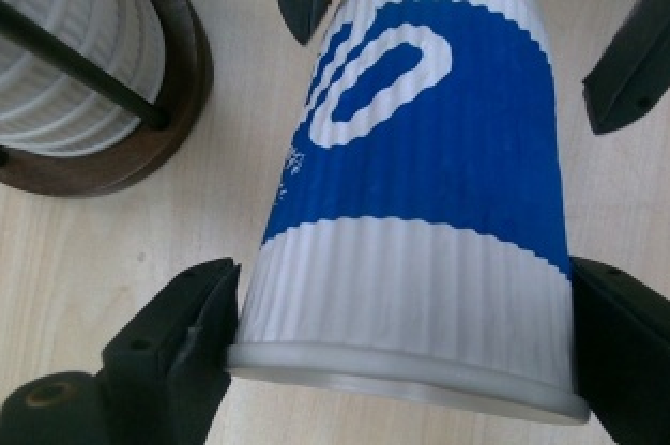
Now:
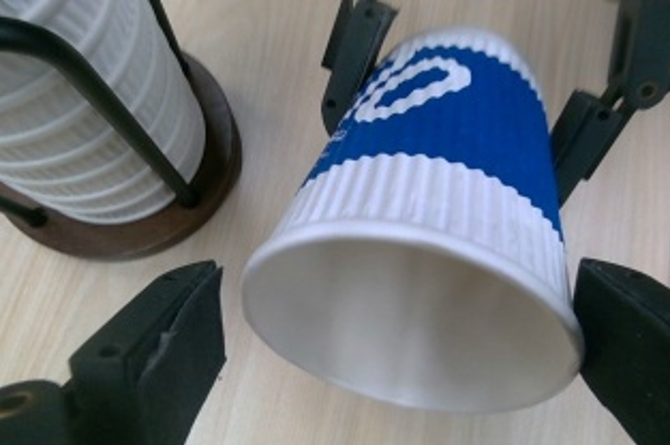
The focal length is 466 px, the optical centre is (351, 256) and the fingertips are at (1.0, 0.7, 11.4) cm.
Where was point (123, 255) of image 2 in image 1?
[98, 189]
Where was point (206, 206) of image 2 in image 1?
[178, 125]
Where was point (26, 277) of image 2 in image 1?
[3, 220]
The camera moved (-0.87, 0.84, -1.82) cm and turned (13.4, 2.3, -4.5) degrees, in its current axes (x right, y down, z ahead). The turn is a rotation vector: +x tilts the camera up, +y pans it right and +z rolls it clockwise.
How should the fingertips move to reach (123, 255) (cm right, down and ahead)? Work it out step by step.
Same point in image 1: (98, 189)
Lens distortion: small
With the camera's turn undone = (98, 189) rotated by (-13.4, -2.3, 4.5) degrees = (78, 278)
Parallax in x = 78 − 123 = -45 px
Pixels from centre = 78 − 351 = -273 px
Depth = (focal length × move right − pixels from centre × move ahead) / parallax = (466 × (-0.87) − (-273) × (-1.82)) / (-45) = (-405.42 − 496.86) / (-45) = -902.28 / (-45) = 20.1 cm
Right of the camera = (x − centre x) × depth / focal length = (123 − 351) × 20.1 / 466 = -9.8 cm
Down from the camera = (y − centre y) × depth / focal length = (255 − 256) × 20.1 / 466 = 0.0 cm
Offset = (right, down, depth) − fingertips = (-9.8, 0.0, 20.1) − (1.0, 0.7, 11.4) = (-10.8, -0.7, 8.7) cm
Between the fingers? no
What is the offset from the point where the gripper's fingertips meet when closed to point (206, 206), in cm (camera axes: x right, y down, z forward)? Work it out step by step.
Same point in image 1: (178, 125)
Lens distortion: small
With the camera's turn undone = (178, 125) rotated by (-13.4, -2.3, 4.5) degrees = (170, 223)
Parallax in x = 170 − 206 = -36 px
Pixels from centre = 170 − 351 = -181 px
Depth = (focal length × move right − pixels from centre × move ahead) / parallax = (466 × (-0.87) − (-181) × (-1.82)) / (-36) = (-405.42 − 329.42) / (-36) = -734.84 / (-36) = 20.4 cm
Right of the camera = (x − centre x) × depth / focal length = (206 − 351) × 20.4 / 466 = -6.3 cm
Down from the camera = (y − centre y) × depth / focal length = (206 − 256) × 20.4 / 466 = -2.2 cm
Offset = (right, down, depth) − fingertips = (-6.3, -2.2, 20.4) − (1.0, 0.7, 11.4) = (-7.3, -2.9, 9.0) cm
Between the fingers? no
